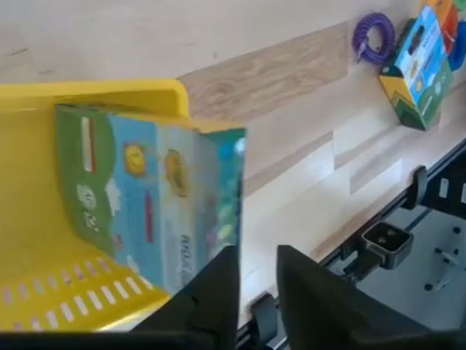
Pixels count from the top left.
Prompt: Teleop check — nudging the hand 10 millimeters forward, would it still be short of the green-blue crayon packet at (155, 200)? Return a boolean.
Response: true

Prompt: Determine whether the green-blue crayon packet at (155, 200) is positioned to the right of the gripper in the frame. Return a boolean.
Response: false

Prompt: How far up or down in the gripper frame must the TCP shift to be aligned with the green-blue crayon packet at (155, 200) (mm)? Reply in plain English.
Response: On the wrist cam picture, the green-blue crayon packet at (155, 200) is away from where the fingers aim, vertically, by 10 millimeters up.

